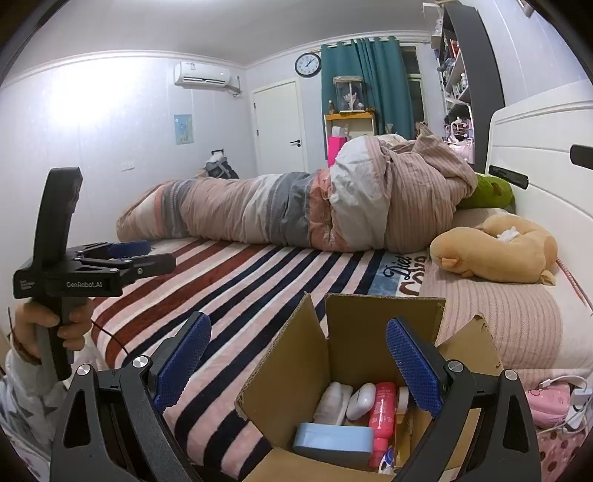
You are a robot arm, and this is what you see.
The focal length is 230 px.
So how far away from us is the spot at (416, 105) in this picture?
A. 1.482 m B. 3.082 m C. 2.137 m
C.
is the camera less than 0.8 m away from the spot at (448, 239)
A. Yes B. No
A.
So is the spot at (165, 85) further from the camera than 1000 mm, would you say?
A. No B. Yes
B.
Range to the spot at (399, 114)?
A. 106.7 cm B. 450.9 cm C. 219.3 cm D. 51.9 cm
C.
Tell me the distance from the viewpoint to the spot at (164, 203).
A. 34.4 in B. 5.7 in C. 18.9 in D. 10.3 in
A.
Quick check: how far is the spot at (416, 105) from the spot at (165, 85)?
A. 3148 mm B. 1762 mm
A.
